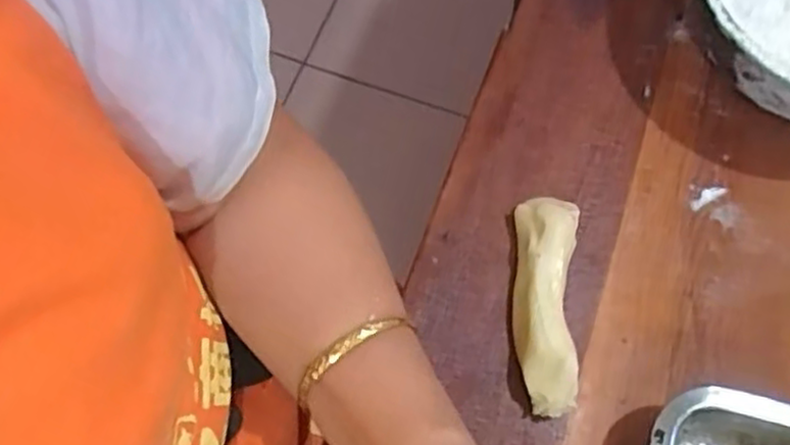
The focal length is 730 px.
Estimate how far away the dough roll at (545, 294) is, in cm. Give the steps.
Endpoints: (546, 196), (545, 416)
Actual span ≈ 13.8 cm
Apparent span = √((546 - 545)² + (416 - 196)²) = 220 px
Depth = focal length · actual span / apparent span = 730 · 13.8 / 220 = 45.8 cm
